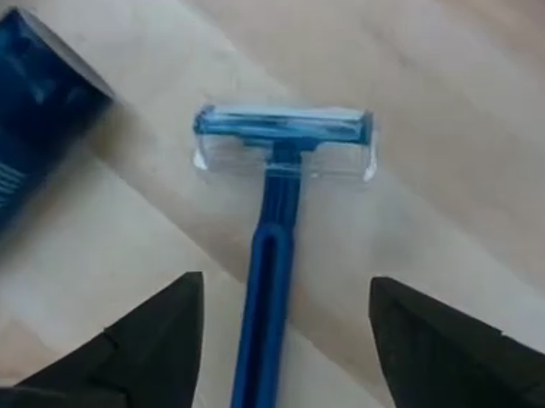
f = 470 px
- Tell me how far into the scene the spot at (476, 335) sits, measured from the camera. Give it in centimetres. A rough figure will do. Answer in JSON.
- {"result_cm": 8}
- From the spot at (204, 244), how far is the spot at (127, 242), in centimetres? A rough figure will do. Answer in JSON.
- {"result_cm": 2}
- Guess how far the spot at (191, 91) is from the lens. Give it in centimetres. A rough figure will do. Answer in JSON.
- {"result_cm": 12}
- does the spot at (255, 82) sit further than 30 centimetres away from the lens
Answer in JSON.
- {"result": false}
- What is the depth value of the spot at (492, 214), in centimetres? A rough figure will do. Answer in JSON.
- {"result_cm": 12}
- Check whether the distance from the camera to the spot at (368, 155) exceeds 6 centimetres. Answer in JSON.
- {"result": true}
